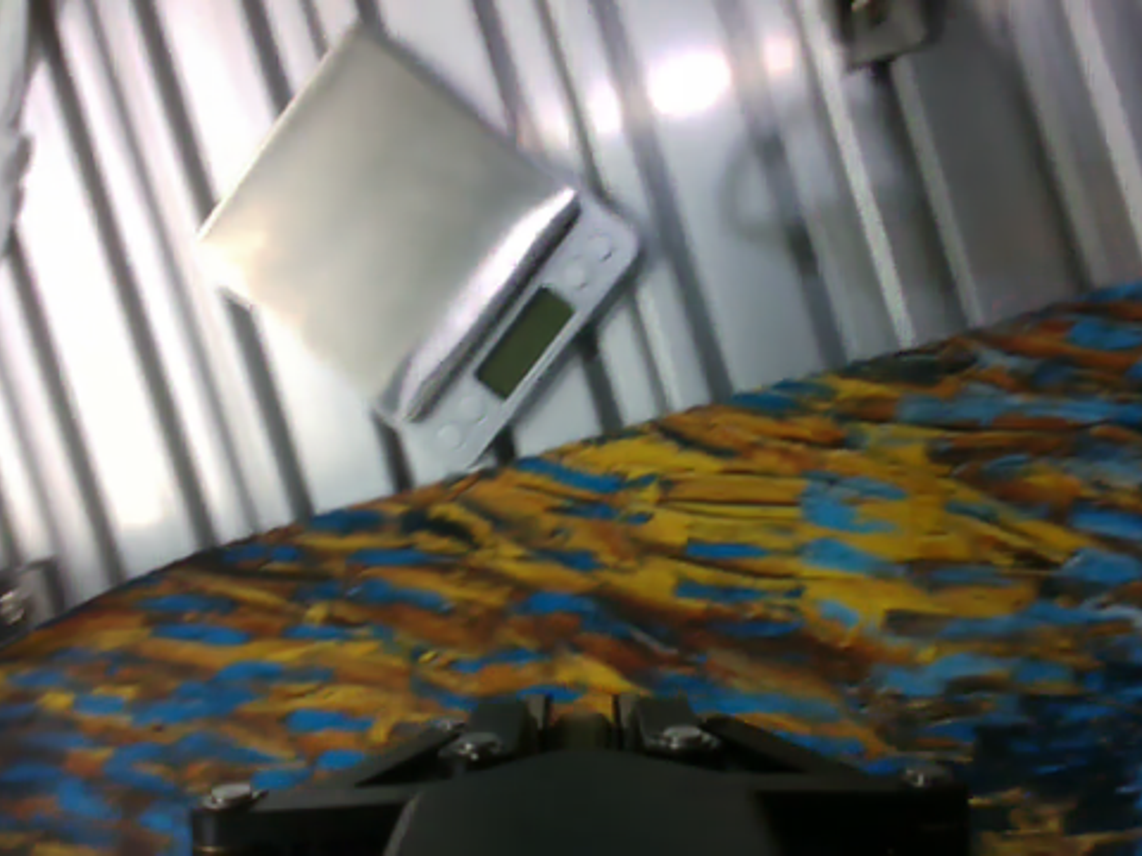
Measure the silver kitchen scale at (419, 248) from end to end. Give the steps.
True size: about 12.2 cm
Edges: (267, 138), (554, 357)
Apparent size = sqrt((554 - 267)^2 + (357 - 138)^2) = 361 px
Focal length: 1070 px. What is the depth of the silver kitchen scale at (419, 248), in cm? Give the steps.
Depth = focal length * true size / apparent size = 1070 * 12.2 / 361 = 36.2 cm
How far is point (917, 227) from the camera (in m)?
0.348
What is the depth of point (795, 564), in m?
0.360
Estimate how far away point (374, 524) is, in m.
0.383
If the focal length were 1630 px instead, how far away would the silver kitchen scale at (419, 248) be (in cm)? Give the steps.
Depth = focal length * true size / apparent size = 1630 * 12.2 / 361 = 55.1 cm
